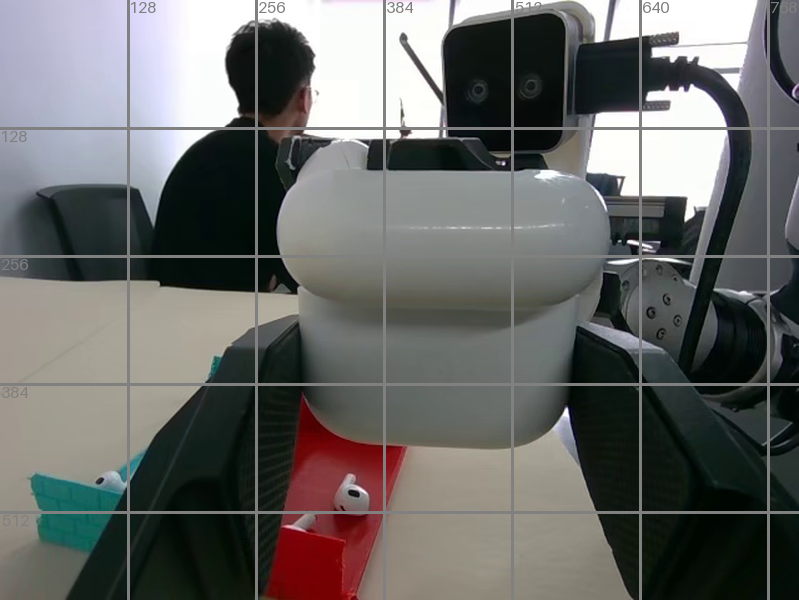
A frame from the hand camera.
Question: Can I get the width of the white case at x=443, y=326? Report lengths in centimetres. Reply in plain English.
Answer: roughly 4.8 cm

